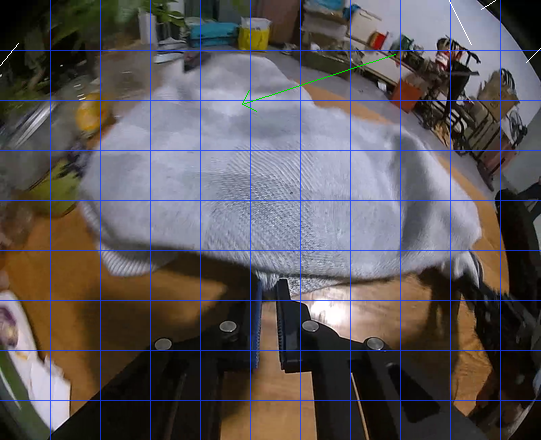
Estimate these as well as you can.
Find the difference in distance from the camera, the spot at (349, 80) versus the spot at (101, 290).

1.179 m

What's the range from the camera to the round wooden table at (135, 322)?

0.111 m

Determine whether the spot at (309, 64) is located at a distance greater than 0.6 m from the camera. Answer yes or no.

Yes

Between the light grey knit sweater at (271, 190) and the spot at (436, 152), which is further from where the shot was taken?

The spot at (436, 152)

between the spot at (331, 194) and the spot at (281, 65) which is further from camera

The spot at (281, 65)

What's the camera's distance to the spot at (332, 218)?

0.129 m

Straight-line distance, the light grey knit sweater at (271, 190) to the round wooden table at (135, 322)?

0.126 m

